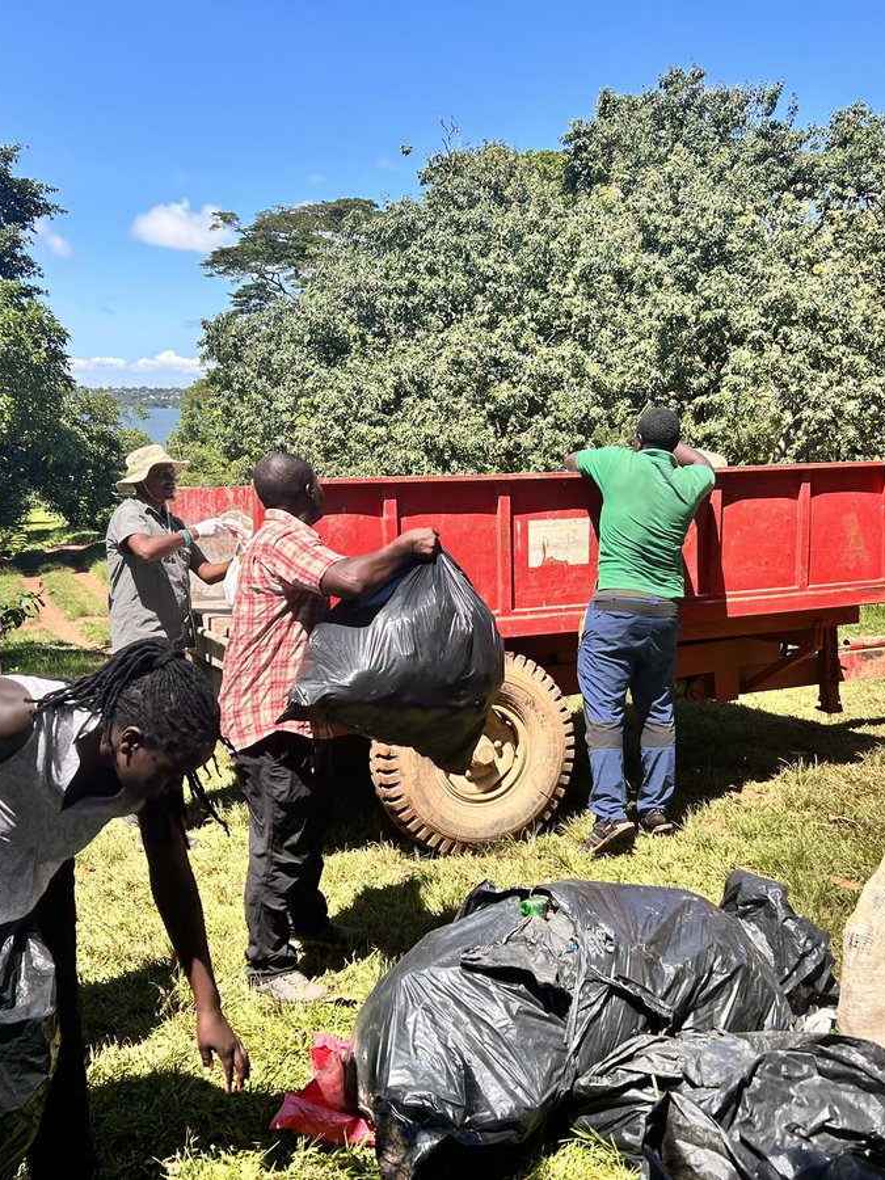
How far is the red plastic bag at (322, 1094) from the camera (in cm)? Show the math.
Endpoints: (322, 1033), (322, 1142)
Physical span ~ 29.4 cm
Span in the image = 1142 - 1033 = 109 px
Focal length ~ 990 px
Depth = focal length * physical span / span in the image = 990 * 29.4 / 109 = 267.0 cm
